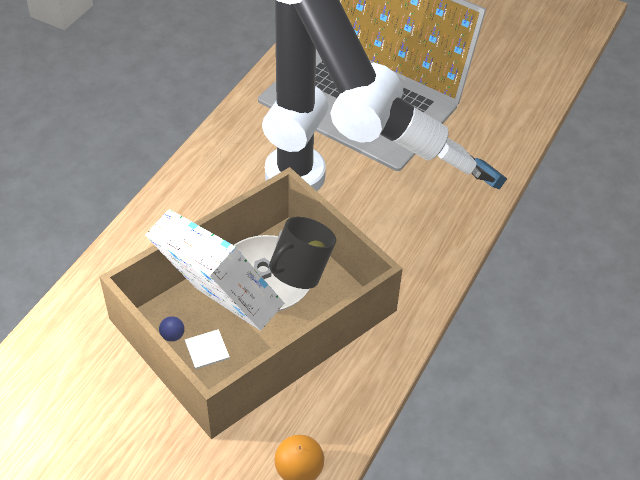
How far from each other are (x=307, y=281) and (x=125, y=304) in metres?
0.303

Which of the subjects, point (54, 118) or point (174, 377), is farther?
point (54, 118)

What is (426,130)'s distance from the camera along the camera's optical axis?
163.5 cm

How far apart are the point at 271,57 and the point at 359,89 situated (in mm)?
632

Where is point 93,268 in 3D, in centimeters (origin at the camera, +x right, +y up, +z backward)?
(-40.8, -5.1, -178.2)

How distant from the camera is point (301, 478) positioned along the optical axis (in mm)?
1477

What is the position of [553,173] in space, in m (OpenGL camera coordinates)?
(0.699, 0.199, -2.961)

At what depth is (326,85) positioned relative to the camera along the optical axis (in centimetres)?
209.7

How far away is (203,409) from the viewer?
151.4 cm

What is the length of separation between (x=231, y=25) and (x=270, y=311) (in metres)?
2.004

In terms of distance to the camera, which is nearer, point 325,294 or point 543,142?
point 325,294

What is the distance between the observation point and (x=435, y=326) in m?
1.717

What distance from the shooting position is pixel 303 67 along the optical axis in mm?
1689

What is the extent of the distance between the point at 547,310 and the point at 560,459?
17.27 inches

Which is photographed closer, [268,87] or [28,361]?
[28,361]

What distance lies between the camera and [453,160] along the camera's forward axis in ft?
5.392

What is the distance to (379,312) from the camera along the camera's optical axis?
169.3 cm
